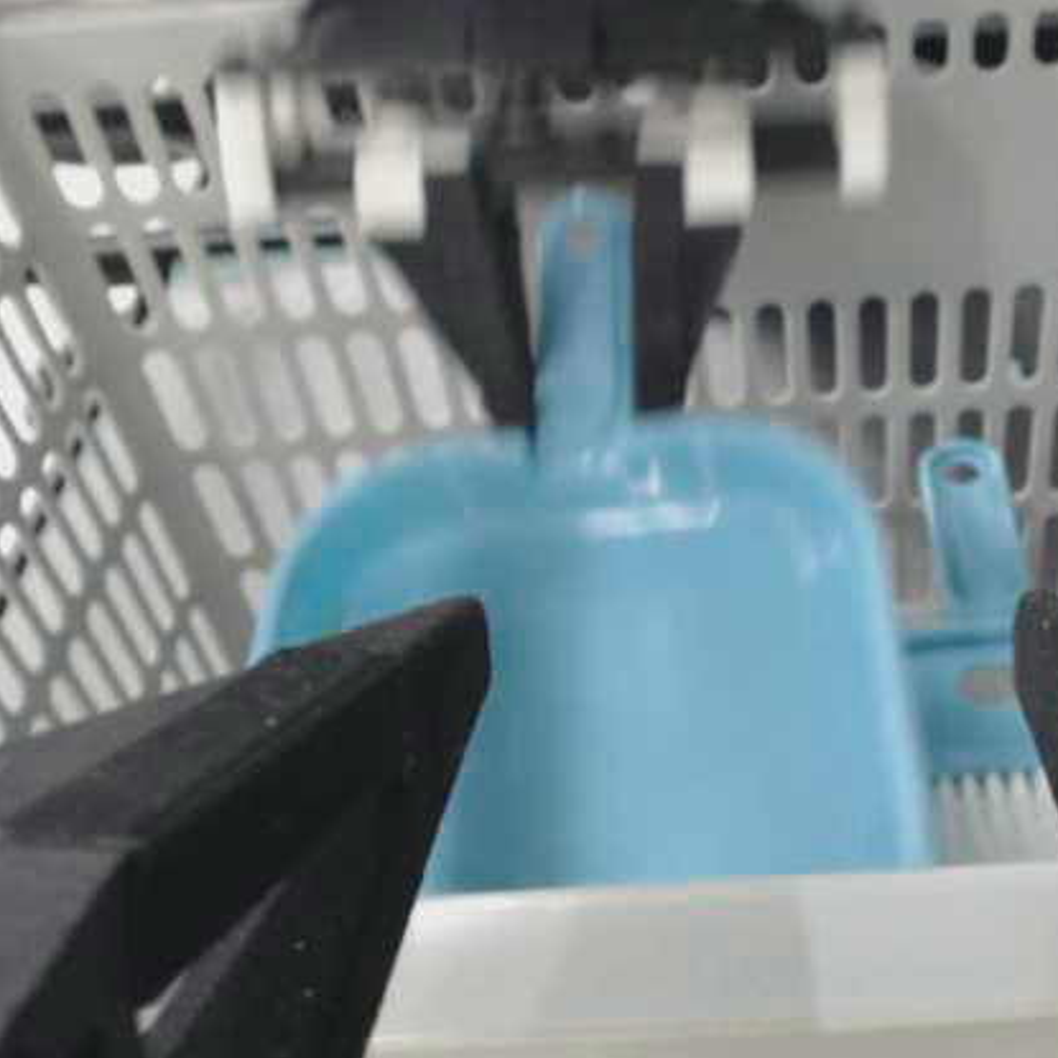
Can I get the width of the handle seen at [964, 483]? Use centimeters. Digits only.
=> 2.2
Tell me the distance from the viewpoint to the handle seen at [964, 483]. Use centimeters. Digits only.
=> 44.3
